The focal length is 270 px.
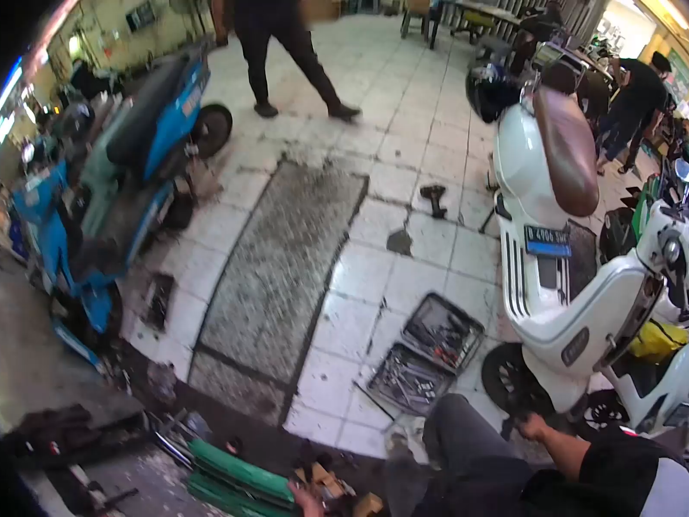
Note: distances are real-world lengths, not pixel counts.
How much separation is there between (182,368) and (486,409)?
166.0 centimetres

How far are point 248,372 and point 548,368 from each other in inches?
51.45

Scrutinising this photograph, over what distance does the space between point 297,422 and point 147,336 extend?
1.036m

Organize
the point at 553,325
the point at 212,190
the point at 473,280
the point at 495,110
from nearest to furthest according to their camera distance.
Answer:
1. the point at 553,325
2. the point at 495,110
3. the point at 473,280
4. the point at 212,190

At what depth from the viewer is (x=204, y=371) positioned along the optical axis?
119.2 cm

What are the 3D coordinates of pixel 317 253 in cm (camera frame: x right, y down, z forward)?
(-13.8, -2.8, 137.6)

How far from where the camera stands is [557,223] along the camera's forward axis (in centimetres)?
93.0

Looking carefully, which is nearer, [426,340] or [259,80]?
[426,340]

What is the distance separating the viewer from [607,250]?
115.5 centimetres

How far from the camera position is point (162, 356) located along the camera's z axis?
3.954 feet

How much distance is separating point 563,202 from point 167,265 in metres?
2.036

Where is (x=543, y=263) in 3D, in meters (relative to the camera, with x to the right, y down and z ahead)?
(0.836, 0.015, 0.892)

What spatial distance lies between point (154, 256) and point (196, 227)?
1.212ft

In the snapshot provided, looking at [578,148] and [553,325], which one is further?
[578,148]

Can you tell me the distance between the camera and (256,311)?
4.283 ft

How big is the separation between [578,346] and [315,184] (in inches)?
58.46

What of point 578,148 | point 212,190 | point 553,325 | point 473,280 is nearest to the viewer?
point 553,325

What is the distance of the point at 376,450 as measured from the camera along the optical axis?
1.018m

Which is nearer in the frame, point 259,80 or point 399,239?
point 399,239

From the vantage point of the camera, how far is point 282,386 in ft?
3.783

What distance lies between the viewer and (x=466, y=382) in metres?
1.097

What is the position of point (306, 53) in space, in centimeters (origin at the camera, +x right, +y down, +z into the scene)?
(-28.3, -132.5, 131.9)

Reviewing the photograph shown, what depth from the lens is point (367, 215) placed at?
146.9 cm
